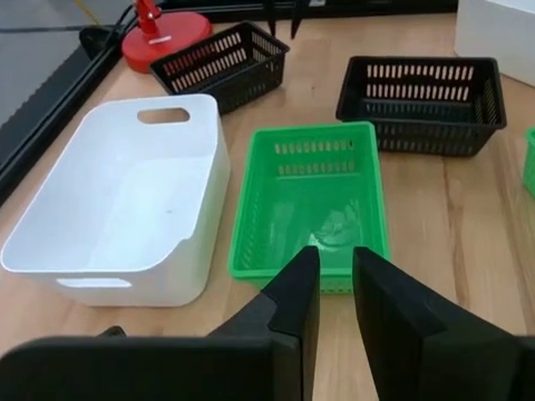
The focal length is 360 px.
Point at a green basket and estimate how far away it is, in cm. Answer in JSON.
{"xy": [311, 204], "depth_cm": 36.3}
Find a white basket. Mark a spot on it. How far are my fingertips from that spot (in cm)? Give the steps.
Where the fingertips would meet: at (334, 267), depth ≈ 11.0 cm
White basket: at (113, 237), depth ≈ 36.3 cm
Forward = object depth − fingertip depth = 36.3 − 11.0 = 25.3 cm
Right of the fingertips ≈ -20.0 cm
Down from the fingertips ≈ 1.5 cm
Total distance = √(forward² + right² + down²) = √(25.3² + (-20.0)² + 1.5²) = 32.3 cm
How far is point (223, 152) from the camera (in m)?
0.371
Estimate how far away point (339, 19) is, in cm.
59.5
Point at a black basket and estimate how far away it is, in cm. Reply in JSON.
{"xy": [427, 98], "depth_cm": 42.9}
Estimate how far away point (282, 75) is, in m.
0.488
